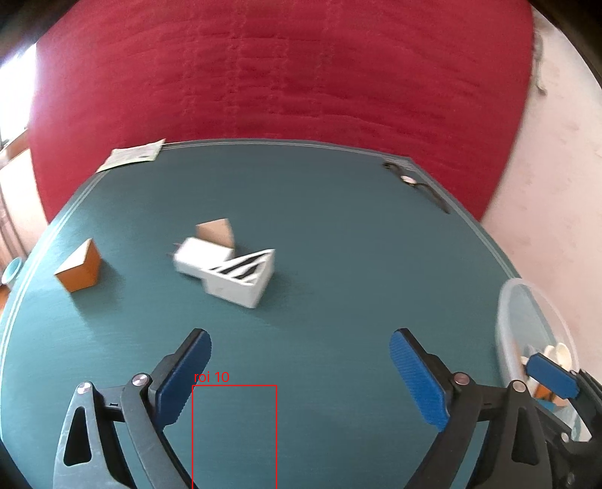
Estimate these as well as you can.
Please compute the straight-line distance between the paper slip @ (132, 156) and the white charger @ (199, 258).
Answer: Roughly 392 millimeters
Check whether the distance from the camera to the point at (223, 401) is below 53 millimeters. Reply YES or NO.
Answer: NO
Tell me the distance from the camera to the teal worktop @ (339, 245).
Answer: Roughly 246 millimeters
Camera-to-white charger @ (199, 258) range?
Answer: Roughly 177 millimeters
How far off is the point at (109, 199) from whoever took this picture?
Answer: Roughly 254 millimeters
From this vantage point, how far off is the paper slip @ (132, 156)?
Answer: Roughly 352 millimeters
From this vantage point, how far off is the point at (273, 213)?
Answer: Roughly 271 millimeters
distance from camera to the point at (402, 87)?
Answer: Roughly 414 millimeters
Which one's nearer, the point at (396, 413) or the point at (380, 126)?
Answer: The point at (396, 413)
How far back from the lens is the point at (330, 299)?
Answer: Roughly 194 millimeters
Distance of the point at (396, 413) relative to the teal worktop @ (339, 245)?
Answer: Roughly 174 millimeters
